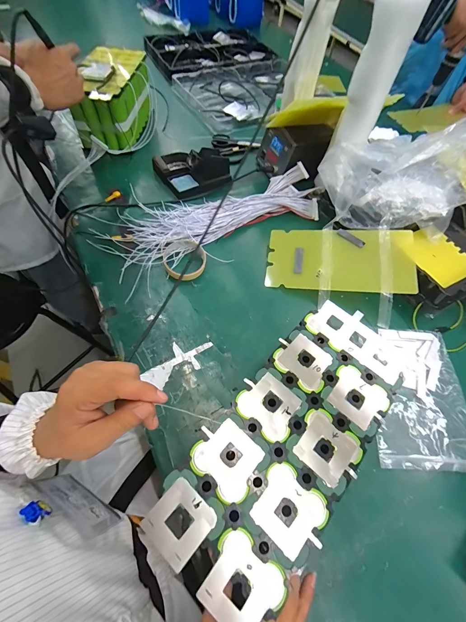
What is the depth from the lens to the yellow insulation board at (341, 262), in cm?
55.4
